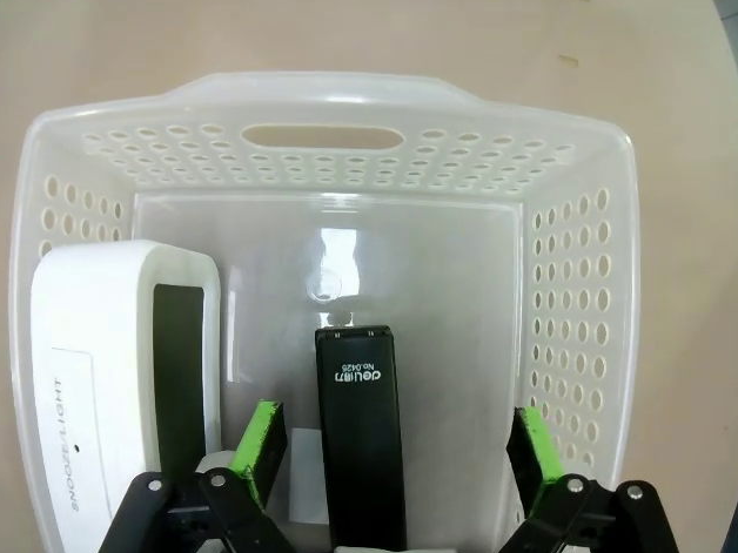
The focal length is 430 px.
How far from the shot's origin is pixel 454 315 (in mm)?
197

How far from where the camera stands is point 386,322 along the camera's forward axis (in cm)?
19.5

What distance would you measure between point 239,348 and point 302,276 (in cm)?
4.5

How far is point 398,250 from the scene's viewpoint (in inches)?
7.76

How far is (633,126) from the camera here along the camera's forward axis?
0.691ft

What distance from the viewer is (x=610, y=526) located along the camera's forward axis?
77 millimetres

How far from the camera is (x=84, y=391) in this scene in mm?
116

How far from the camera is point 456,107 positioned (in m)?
0.13

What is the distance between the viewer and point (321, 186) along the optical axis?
192mm

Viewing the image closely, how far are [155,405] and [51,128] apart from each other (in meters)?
0.11

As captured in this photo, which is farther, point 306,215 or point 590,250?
point 306,215

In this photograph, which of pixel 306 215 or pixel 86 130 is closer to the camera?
pixel 86 130

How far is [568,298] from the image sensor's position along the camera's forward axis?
0.518 ft

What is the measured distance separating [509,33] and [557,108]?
0.173 ft

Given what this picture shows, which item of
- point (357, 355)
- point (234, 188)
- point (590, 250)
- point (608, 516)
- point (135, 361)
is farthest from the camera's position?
point (234, 188)

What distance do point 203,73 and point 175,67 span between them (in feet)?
0.06

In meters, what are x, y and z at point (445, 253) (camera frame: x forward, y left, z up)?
(0.198, -0.036, 0.011)

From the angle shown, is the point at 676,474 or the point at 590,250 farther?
the point at 676,474

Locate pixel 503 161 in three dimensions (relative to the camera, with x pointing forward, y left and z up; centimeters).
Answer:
(15.7, -5.3, 4.5)

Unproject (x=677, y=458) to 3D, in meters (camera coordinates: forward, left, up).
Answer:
(0.201, -0.195, -0.115)

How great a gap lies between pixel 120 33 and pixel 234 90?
15.9cm

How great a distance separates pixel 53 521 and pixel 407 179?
0.21 meters

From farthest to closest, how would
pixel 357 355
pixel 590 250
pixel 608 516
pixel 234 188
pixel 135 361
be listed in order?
pixel 234 188 → pixel 357 355 → pixel 590 250 → pixel 135 361 → pixel 608 516
